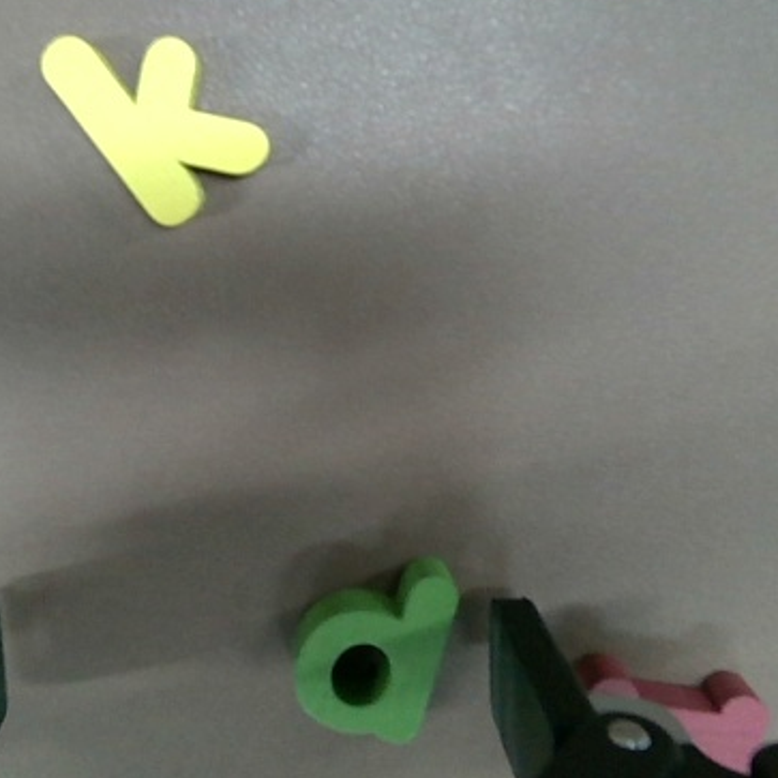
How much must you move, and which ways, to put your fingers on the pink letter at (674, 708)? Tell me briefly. Move 7.5 cm right, 0.7 cm down and 2.2 cm back.
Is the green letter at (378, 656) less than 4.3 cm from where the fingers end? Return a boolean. True
